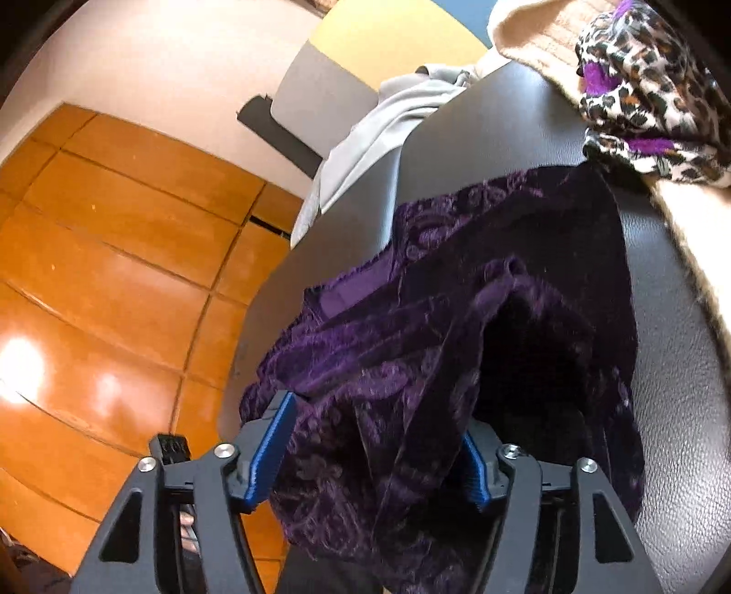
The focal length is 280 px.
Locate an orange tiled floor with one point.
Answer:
(114, 251)

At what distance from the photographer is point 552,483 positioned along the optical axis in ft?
0.206

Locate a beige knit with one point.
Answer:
(539,32)

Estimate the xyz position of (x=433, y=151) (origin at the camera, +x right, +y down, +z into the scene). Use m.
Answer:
(0.084, -0.208, 0.292)

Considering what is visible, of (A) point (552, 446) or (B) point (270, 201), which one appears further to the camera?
(B) point (270, 201)

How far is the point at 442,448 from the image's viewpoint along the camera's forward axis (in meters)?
0.087

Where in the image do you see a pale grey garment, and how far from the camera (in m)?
(365, 141), 0.660 m

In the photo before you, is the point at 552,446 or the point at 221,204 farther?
the point at 221,204

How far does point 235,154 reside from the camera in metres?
1.258

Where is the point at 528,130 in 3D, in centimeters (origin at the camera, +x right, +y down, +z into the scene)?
(14.1, -16.4, 17.1)

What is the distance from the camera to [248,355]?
690mm

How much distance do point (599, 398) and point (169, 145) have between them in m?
1.882

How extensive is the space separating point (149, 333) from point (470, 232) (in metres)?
1.214

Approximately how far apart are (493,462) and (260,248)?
1.397m

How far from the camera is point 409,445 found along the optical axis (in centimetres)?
9.3

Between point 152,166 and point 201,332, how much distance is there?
0.984 meters

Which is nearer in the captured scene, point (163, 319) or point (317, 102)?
point (317, 102)

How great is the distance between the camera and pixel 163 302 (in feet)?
3.210

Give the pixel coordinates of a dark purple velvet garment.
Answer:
(457,320)

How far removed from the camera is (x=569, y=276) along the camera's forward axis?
4.65 inches

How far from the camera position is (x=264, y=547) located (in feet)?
2.874
